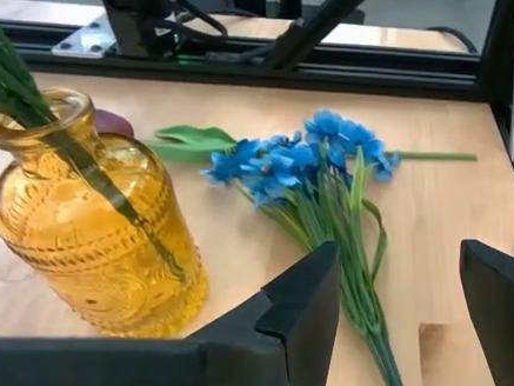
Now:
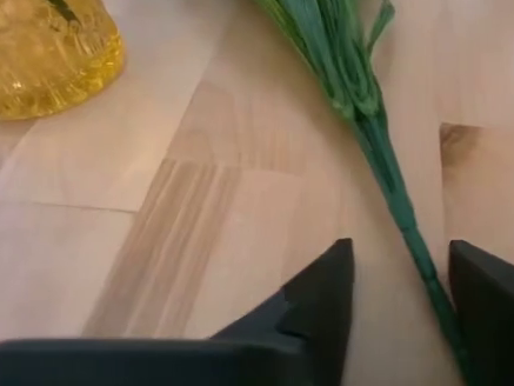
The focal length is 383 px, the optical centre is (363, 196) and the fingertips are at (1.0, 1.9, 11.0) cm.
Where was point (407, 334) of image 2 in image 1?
out of view
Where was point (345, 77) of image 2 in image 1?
[360, 307]
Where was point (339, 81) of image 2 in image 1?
[357, 310]
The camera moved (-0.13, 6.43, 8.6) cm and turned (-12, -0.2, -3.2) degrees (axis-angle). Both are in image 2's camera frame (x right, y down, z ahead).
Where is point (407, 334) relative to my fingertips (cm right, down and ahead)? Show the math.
Same point in image 1: out of view, so can't triangulate
Depth by eye ≈ 10.2 cm
Right of the camera = (x − centre x) × depth ÷ focal length = (407 − 363) × 10.2 ÷ 383 = 1.2 cm
Down from the camera = (y − centre y) × depth ÷ focal length = (334 − 196) × 10.2 ÷ 383 = 3.7 cm
From the fingertips = (right, down, depth) − fingertips = (1.2, 3.7, 10.2) − (1.0, 1.9, 11.0) = (0.2, 1.8, -0.8) cm
Would closing now pinch that exact spot? maybe
